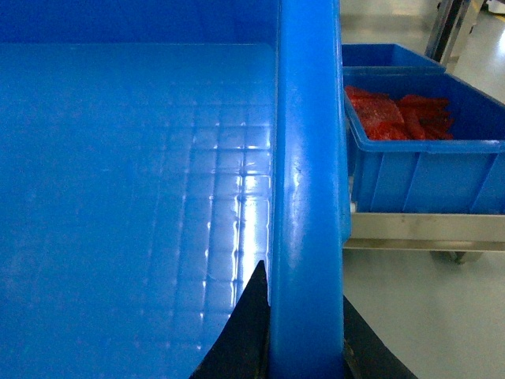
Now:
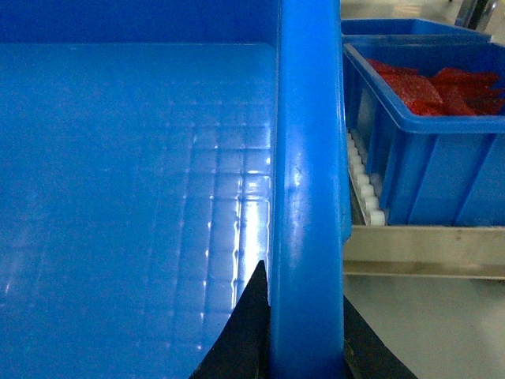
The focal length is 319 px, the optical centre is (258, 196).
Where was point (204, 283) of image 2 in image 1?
moved
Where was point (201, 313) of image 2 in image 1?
moved
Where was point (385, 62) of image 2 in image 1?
[363, 88]
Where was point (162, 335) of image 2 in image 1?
moved
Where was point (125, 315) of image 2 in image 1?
moved
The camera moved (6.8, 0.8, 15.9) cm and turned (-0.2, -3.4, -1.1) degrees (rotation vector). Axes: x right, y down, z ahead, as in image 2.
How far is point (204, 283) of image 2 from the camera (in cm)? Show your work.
Match in image 1: it moved, so can't triangulate
Depth ≈ 22.3 cm
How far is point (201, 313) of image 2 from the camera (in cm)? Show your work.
Match in image 1: it moved, so can't triangulate
Depth ≈ 21.5 cm
